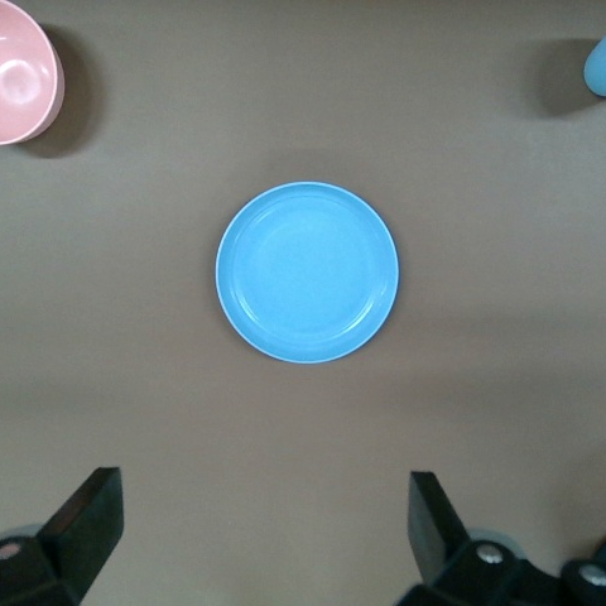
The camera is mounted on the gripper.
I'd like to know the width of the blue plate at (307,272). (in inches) Roughly 7.9 inches.
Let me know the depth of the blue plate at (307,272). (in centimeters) Roughly 54.9 centimeters.
